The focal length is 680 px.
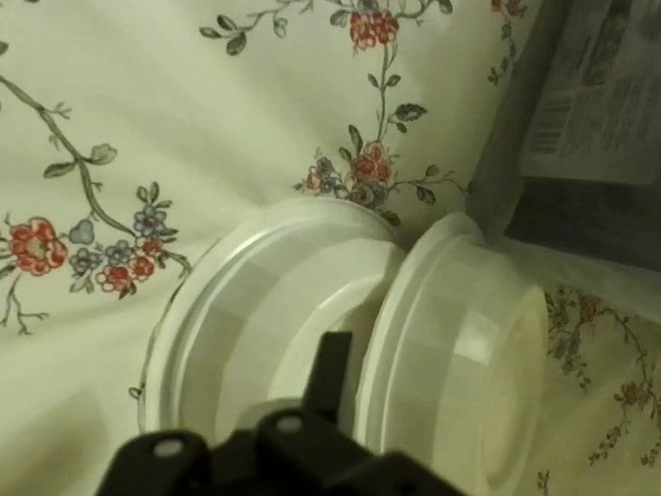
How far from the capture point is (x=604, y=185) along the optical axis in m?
0.263

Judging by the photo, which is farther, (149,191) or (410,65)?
(410,65)

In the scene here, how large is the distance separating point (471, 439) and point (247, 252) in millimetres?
99

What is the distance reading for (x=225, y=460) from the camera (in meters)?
0.114

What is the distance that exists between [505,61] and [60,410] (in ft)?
0.716

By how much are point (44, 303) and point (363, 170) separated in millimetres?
118

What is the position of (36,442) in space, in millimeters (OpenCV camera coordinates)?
(-84, 56, 206)

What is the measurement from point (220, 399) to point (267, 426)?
109 mm

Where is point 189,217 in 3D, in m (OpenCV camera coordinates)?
(-0.043, -0.009, 0.221)

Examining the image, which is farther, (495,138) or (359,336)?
(495,138)

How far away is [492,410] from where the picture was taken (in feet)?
0.780

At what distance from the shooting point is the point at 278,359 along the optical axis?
0.214 meters

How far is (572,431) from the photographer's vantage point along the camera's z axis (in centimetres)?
37.6

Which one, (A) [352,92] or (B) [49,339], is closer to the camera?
(B) [49,339]

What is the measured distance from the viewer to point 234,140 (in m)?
0.224

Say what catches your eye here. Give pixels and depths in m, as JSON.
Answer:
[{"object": "tilted bowl", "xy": [446, 366], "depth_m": 0.222}]

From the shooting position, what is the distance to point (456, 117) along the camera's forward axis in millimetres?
281

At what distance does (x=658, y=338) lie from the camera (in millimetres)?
435
